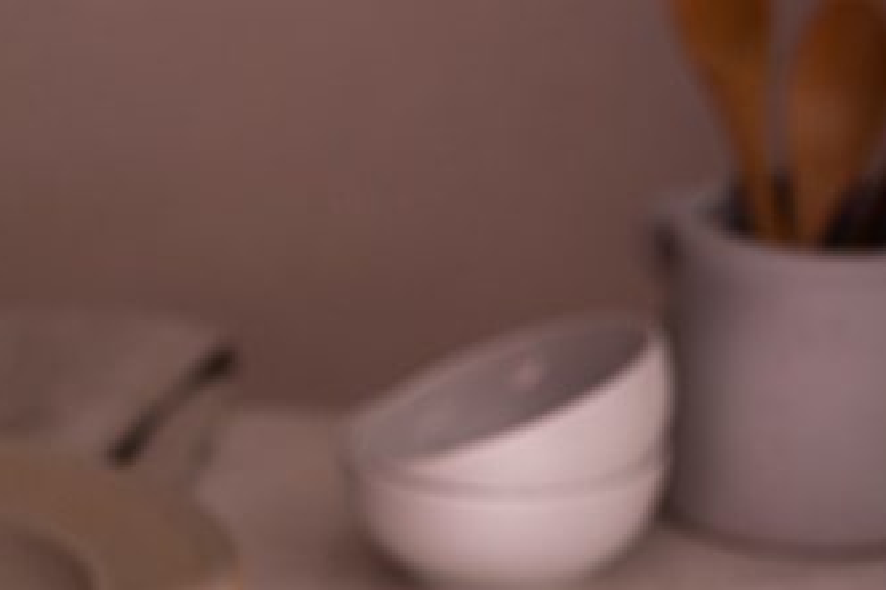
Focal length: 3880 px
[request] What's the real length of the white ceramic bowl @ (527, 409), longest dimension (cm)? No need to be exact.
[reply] 11 cm
